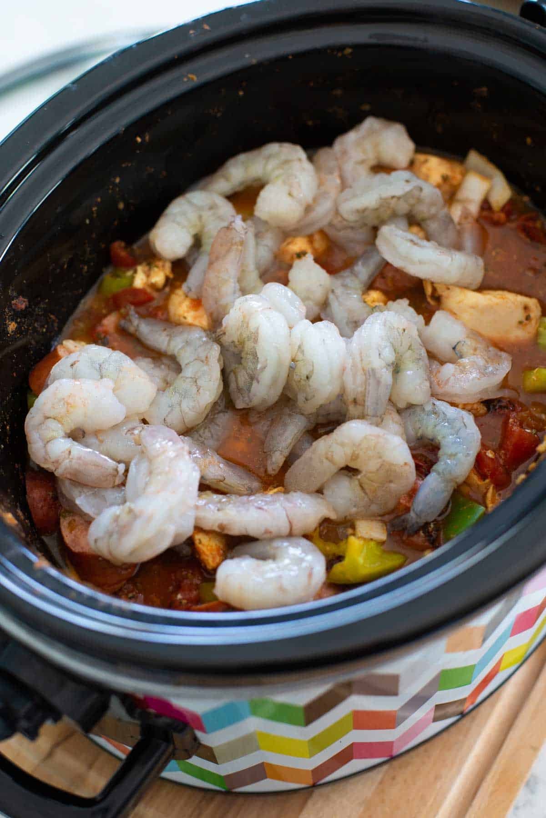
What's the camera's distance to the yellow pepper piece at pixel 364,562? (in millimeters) 435 millimeters from the camera.
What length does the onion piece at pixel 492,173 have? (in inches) Maybe 1.2 inches.
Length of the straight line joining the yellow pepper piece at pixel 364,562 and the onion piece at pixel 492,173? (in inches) My estimate is 8.9 inches.
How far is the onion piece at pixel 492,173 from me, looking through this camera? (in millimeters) 567 millimeters from the camera.
